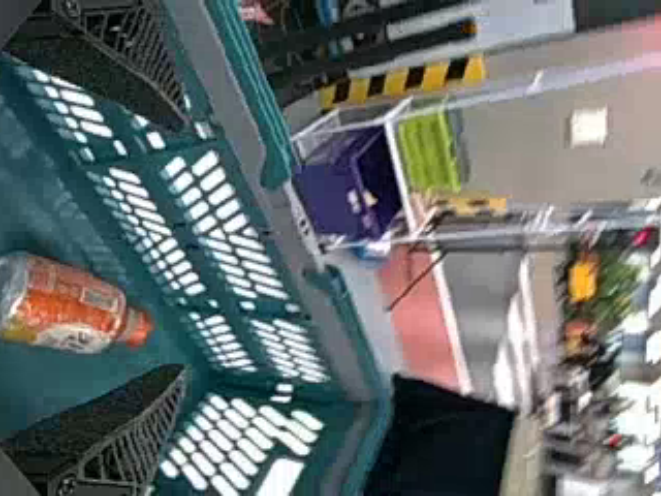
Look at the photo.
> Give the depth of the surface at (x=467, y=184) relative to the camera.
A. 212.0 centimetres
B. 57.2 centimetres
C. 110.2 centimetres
A
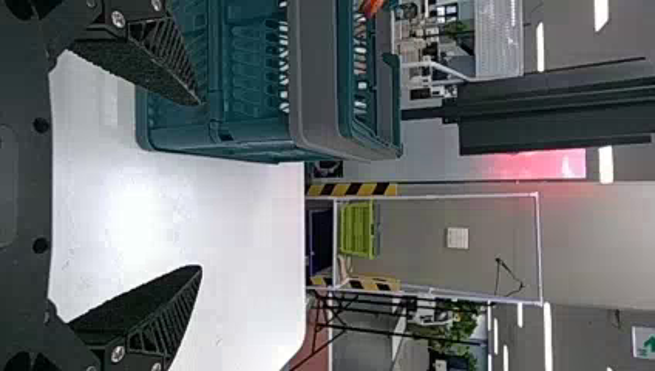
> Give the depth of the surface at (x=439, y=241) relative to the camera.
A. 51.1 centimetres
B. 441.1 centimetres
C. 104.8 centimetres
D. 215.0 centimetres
D
